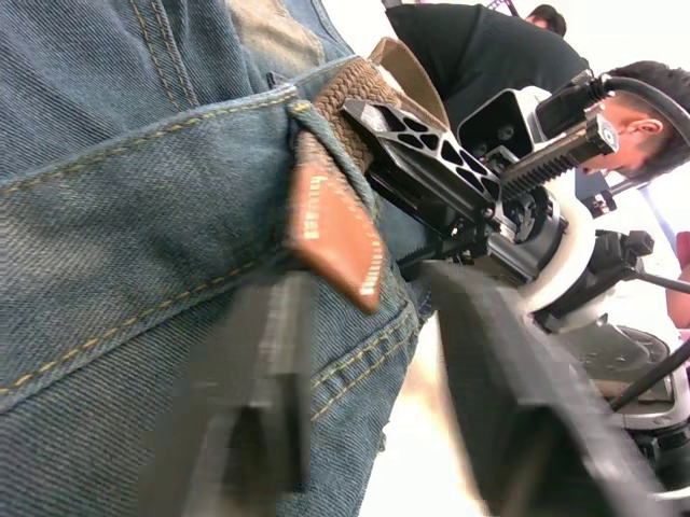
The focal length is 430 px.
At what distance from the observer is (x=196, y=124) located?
0.103 m

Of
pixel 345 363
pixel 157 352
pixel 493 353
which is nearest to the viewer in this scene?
pixel 493 353

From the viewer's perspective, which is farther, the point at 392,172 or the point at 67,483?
the point at 392,172

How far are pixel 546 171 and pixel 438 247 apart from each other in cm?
5.0

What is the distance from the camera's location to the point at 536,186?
172mm

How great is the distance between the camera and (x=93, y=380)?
81 millimetres

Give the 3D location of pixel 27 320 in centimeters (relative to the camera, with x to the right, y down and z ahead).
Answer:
(-5.7, 1.1, 7.6)

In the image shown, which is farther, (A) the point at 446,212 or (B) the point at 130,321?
(A) the point at 446,212

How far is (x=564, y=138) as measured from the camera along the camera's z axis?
15.6 cm

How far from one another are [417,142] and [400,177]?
0.54 inches

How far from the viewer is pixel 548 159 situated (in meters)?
0.159

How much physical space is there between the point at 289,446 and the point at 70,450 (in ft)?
0.140

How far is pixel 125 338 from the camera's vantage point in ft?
0.286

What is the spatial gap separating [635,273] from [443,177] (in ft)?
0.345

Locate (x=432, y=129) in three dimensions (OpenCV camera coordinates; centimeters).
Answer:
(3.3, -4.8, 15.8)

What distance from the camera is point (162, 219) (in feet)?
0.313

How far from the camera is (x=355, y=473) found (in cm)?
11.4

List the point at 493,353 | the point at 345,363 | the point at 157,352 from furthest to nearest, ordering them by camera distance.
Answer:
the point at 345,363, the point at 157,352, the point at 493,353

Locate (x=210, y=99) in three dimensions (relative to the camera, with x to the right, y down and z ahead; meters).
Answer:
(-0.042, -0.050, 0.132)

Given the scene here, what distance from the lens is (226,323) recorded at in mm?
69

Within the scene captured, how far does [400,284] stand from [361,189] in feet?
0.155

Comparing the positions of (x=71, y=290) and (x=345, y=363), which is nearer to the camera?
(x=71, y=290)

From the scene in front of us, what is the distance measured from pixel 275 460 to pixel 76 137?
0.083 meters
